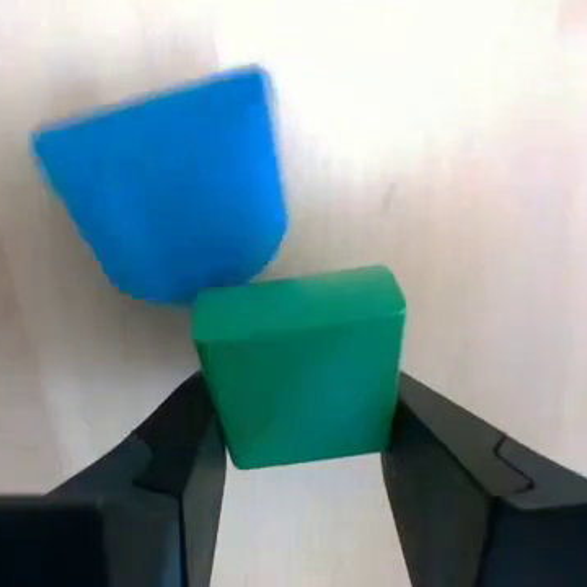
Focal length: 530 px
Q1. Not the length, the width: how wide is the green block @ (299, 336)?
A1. roughly 2.9 cm

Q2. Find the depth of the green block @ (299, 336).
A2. roughly 7.5 cm

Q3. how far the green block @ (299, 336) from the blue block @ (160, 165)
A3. roughly 3.8 cm

